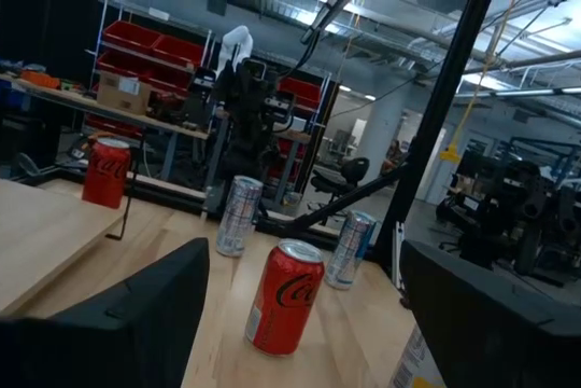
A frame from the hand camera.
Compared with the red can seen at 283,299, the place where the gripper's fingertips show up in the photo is higher.
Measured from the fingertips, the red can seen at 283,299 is 27.5 cm away.
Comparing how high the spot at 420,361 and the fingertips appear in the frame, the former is lower.
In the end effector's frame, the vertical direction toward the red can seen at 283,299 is down.
